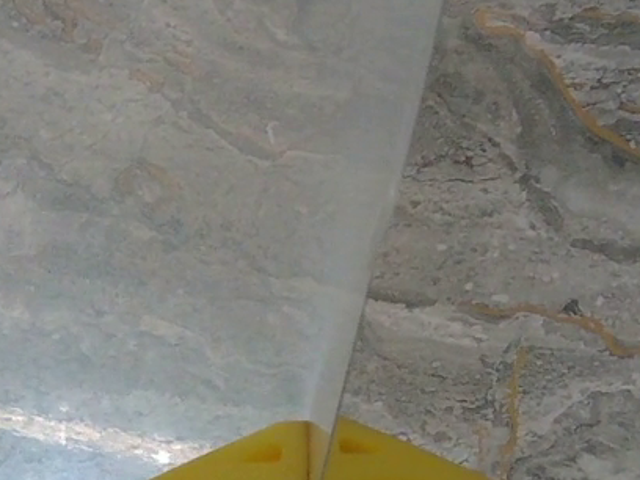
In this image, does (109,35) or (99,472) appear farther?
(99,472)

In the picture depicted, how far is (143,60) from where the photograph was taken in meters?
0.135

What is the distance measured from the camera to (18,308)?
0.155 meters

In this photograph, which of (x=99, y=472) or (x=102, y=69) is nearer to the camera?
(x=102, y=69)

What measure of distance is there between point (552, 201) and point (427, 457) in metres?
0.077

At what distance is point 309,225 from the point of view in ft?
0.466

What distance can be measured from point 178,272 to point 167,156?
2.8 centimetres

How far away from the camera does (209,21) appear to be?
5.18 inches

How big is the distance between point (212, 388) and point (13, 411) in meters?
0.056

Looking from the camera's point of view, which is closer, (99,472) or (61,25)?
(61,25)

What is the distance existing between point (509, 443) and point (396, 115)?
84mm

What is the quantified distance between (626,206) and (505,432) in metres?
0.061

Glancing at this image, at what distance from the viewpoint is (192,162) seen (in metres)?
0.140

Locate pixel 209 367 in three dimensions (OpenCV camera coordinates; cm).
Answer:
(-2.8, 3.2, 15.4)

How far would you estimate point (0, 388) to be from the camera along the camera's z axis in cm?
16.1

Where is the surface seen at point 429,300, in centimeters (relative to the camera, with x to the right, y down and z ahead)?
(2.5, 1.4, 14.4)

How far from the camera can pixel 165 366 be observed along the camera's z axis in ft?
0.509

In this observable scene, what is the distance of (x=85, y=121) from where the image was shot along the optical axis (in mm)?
140

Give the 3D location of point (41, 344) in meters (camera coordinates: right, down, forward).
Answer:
(-0.072, 0.027, 0.157)

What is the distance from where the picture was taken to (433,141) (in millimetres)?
134
